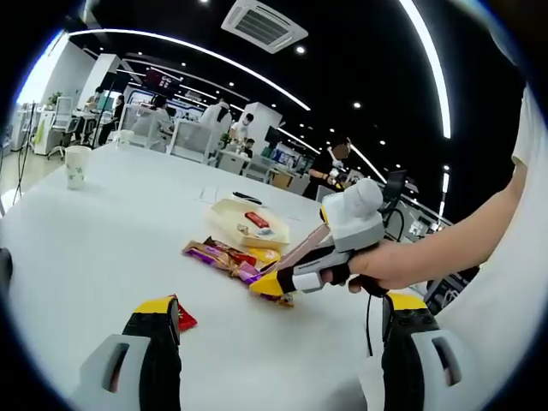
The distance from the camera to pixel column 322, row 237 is 23.3 centimetres.
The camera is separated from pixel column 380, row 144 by 417.9 centimetres.
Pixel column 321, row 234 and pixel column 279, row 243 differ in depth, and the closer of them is pixel column 321, row 234.
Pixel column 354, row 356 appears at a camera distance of 18.3 centimetres.
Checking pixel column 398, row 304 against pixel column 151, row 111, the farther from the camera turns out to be pixel column 151, row 111.
